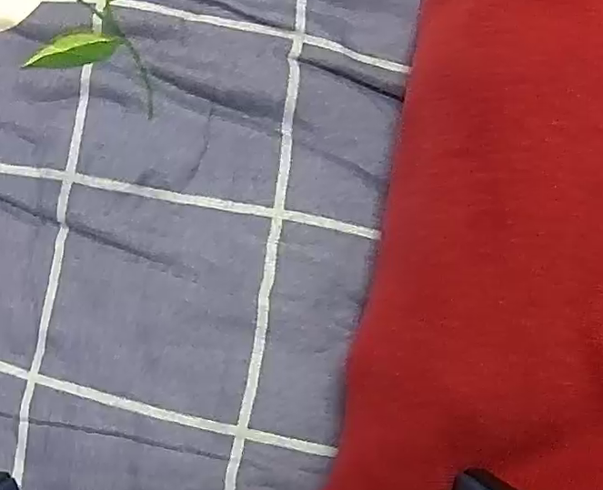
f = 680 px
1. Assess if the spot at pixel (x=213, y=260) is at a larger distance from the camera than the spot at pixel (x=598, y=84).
yes
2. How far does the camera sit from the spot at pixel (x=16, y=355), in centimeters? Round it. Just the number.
21
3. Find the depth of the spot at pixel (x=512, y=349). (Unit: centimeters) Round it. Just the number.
16
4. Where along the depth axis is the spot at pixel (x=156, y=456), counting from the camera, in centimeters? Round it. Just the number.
20
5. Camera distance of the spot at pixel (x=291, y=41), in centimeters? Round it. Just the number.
23
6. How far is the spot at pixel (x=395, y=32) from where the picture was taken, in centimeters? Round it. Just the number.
23
